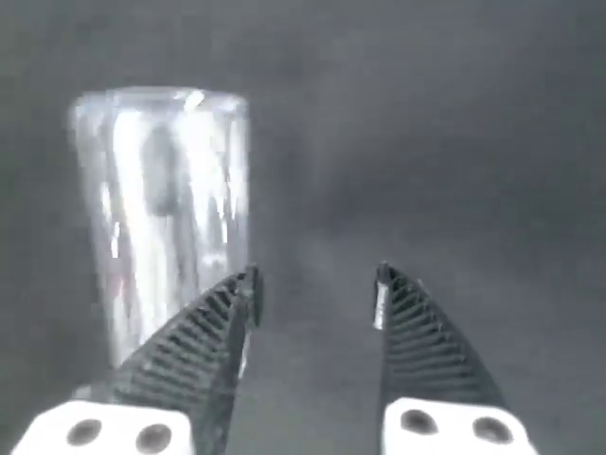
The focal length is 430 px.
Is the point at (507, 125) nearer than 5 cm to the camera or not?
No.

Is the point at (462, 260) nearer than 9 cm to the camera or not?
No.

Is the point at (568, 326) nearer than 20 cm to the camera or not?
Yes.

Is the point at (293, 220) nearer than 8 cm to the camera or not?
No.

Is the point at (579, 239) nearer than 31 cm to the camera or not?
Yes.

Is the point at (76, 330) nearer than 30 cm to the camera or not?
Yes.

